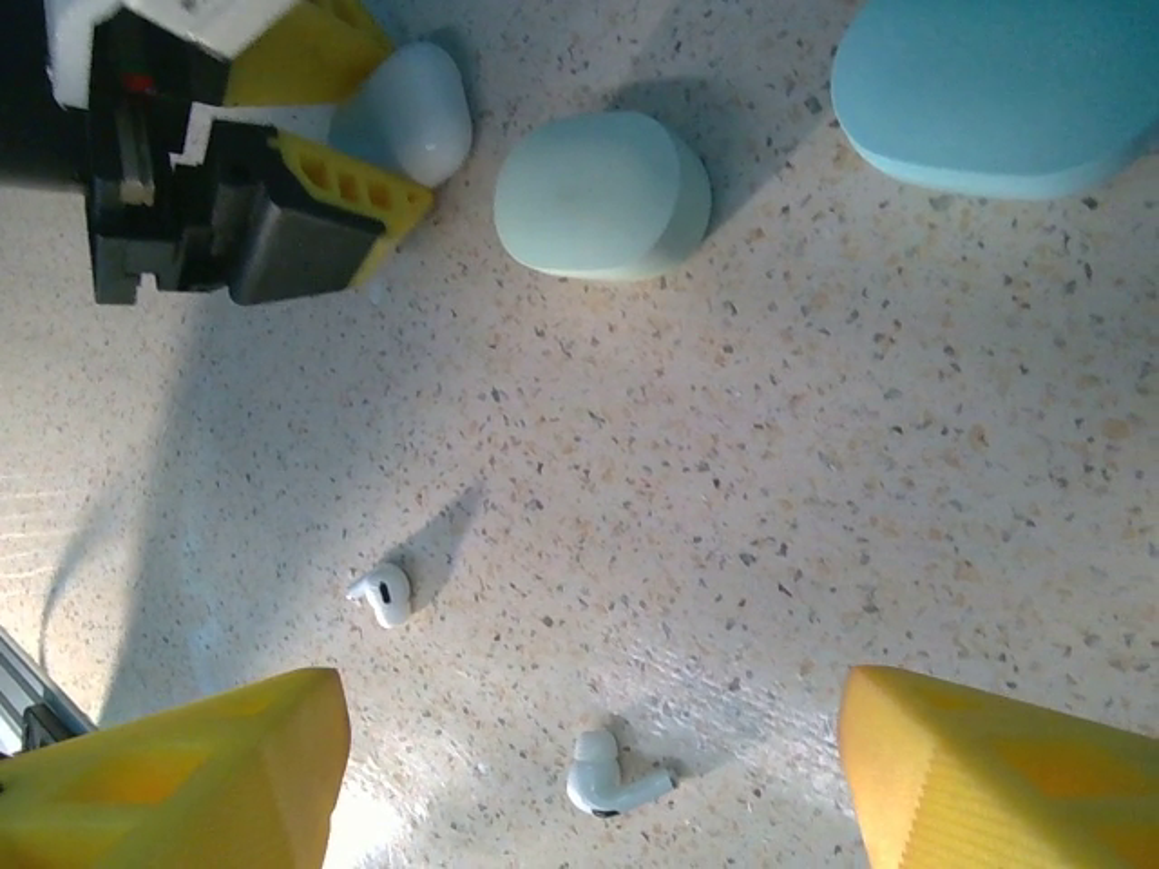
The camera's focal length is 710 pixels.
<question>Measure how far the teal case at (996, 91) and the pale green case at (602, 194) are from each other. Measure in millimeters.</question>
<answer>86mm</answer>
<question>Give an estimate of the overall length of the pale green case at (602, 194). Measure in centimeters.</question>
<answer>6.1cm</answer>
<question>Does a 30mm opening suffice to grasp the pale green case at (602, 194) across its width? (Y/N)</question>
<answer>N</answer>
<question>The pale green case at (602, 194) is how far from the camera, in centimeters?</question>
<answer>17.6cm</answer>
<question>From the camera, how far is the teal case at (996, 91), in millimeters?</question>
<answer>127mm</answer>
